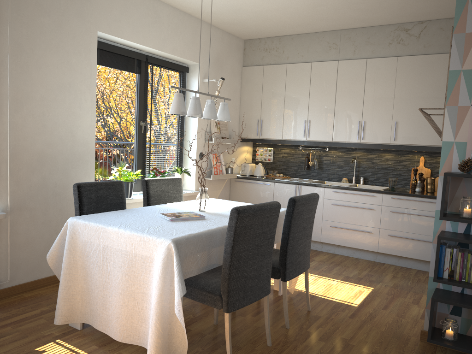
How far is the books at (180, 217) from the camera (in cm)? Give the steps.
Opposite edges: (163, 217), (203, 215)
Real size: about 29.4 cm
Apparent size = sqrt((203 - 163)^2 + (217 - 215)^2) = 40 px
Focal length: about 410 px
Distance from the camera = focal length * real size / apparent size = 410 * 29.4 / 40 = 301.4 cm
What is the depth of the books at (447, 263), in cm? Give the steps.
Opposite edges: (448, 248), (445, 278)
Real size: about 19.9 cm
Apparent size = sqrt((448 - 445)^2 + (278 - 248)^2) = 30 px
Distance from the camera = focal length * real size / apparent size = 410 * 19.9 / 30 = 272.0 cm
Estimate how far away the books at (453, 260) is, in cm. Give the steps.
Opposite edges: (454, 246), (451, 279)
Real size: about 21.4 cm
Apparent size = sqrt((454 - 451)^2 + (279 - 246)^2) = 33 px
Distance from the camera = focal length * real size / apparent size = 410 * 21.4 / 33 = 265.9 cm
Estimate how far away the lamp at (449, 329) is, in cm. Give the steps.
Opposite edges: (449, 317), (449, 340)
Real size: about 15.4 cm
Apparent size = 340 - 317 = 23 px
Distance from the camera = focal length * real size / apparent size = 410 * 15.4 / 23 = 274.5 cm
